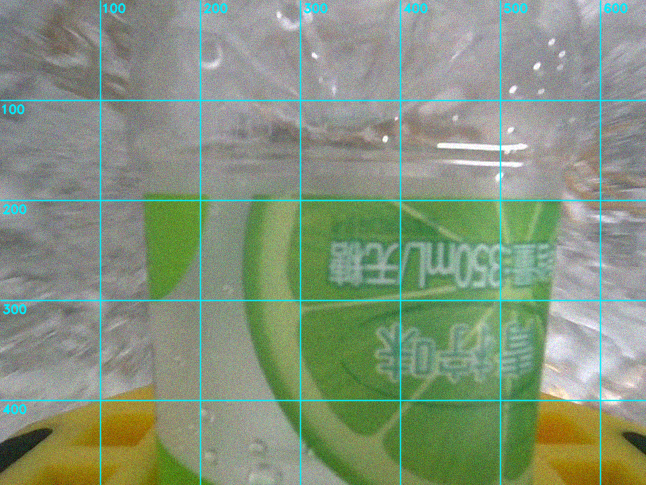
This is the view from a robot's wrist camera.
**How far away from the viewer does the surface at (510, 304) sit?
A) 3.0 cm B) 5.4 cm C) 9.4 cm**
B

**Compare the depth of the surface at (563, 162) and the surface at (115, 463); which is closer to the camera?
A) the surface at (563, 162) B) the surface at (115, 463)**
B

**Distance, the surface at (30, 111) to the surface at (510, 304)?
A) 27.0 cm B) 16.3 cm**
B

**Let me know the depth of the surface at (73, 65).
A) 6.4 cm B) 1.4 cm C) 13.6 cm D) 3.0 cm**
C

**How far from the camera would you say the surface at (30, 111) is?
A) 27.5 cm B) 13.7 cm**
B

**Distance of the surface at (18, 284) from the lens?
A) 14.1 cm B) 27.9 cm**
A

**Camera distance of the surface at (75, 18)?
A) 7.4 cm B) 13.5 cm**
B

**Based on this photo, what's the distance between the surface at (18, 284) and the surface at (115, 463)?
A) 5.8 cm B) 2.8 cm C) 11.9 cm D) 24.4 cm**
C

